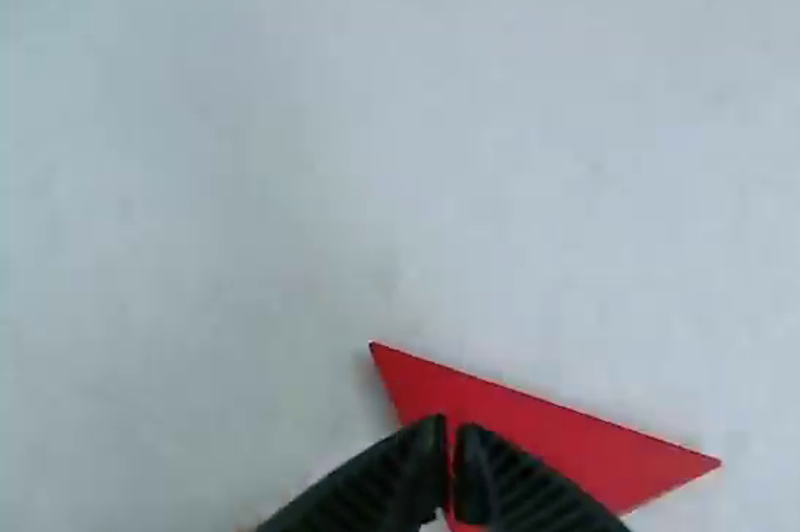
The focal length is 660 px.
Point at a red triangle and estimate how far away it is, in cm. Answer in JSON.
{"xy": [622, 465], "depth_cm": 17.0}
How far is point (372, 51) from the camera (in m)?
0.203
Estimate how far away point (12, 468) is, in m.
0.179
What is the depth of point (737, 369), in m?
0.179
